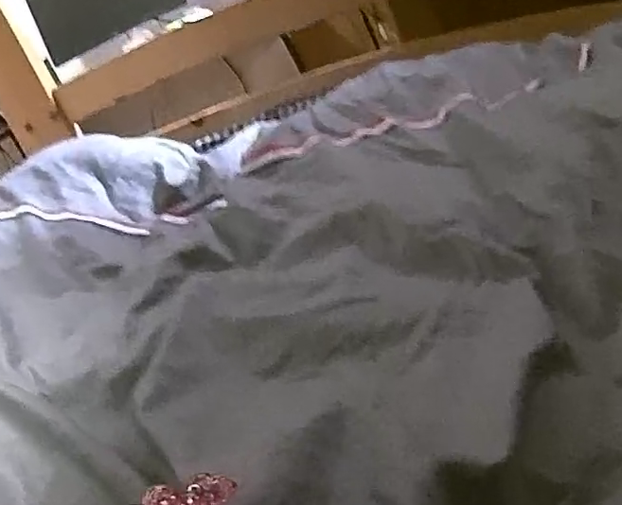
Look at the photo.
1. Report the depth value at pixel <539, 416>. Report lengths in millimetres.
197 millimeters
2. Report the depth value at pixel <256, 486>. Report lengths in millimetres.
206 millimeters
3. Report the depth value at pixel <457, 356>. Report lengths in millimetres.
243 millimeters
